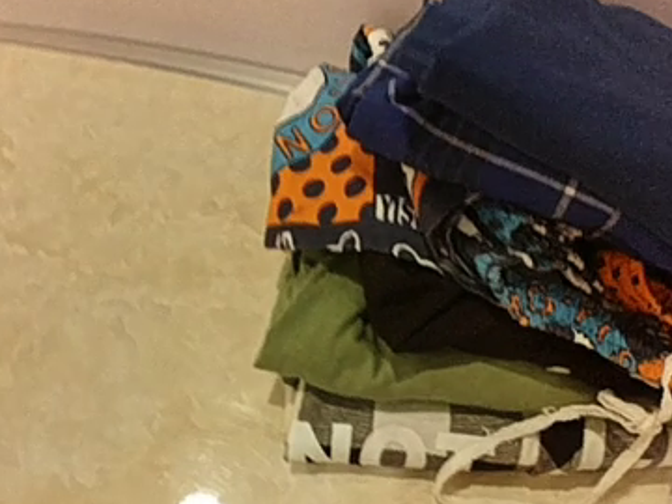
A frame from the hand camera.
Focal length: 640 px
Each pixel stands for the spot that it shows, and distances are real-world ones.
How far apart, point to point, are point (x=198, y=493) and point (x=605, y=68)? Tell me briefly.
Somewhere around 29 cm.
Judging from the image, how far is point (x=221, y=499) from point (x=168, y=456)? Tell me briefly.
Roughly 4 cm in a straight line.
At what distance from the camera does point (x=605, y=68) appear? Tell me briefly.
Estimated at 26 cm.
